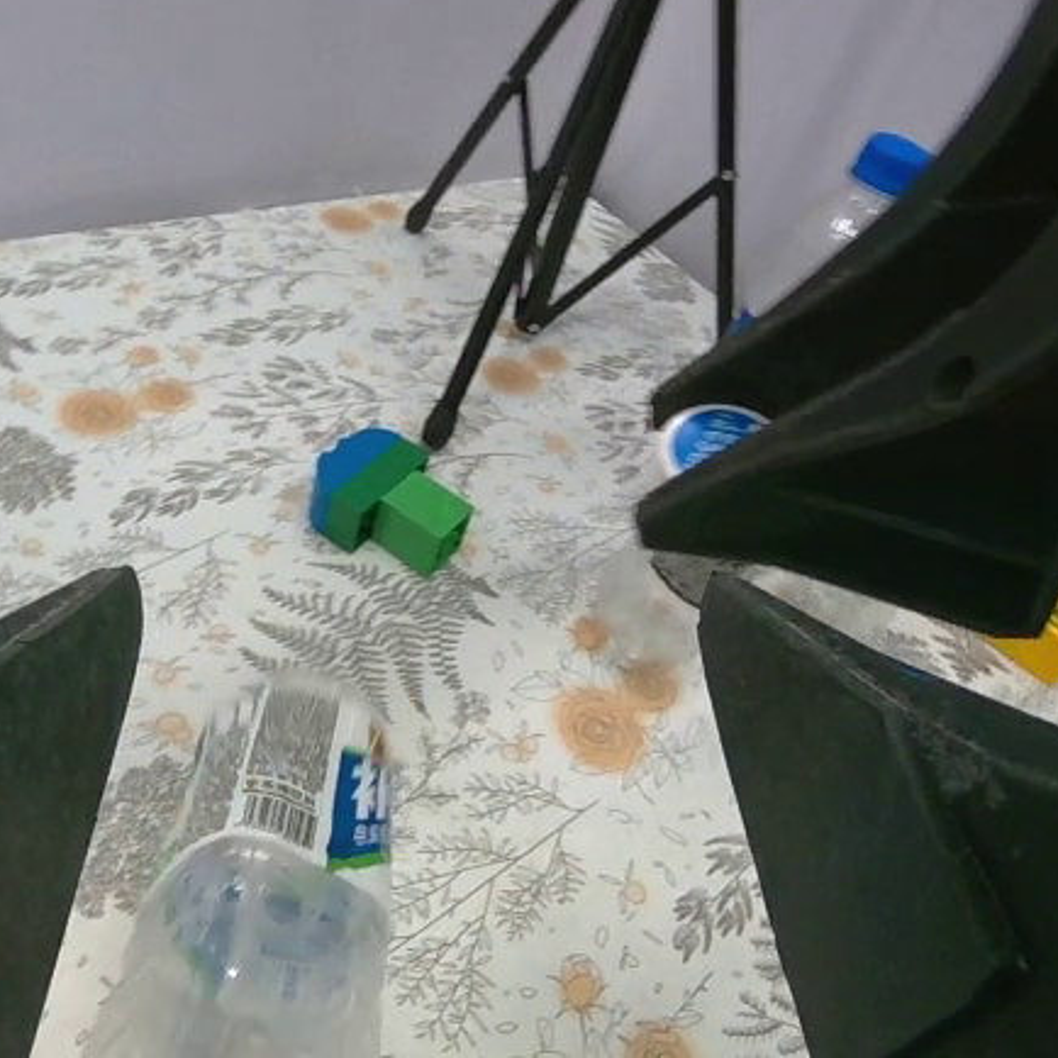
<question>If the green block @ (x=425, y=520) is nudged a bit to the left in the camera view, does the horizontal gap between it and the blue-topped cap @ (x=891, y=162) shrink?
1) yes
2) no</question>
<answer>2) no</answer>
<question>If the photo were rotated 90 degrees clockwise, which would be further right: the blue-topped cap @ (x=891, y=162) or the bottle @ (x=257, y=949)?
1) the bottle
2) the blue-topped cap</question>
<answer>2) the blue-topped cap</answer>
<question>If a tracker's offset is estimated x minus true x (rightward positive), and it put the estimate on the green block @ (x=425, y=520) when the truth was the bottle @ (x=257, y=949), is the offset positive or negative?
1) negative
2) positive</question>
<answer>2) positive</answer>
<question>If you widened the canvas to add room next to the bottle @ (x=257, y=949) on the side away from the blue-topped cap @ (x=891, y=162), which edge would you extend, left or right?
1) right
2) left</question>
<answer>2) left</answer>
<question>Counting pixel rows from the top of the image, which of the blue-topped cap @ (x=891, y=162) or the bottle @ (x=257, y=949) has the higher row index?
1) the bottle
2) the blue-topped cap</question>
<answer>1) the bottle</answer>
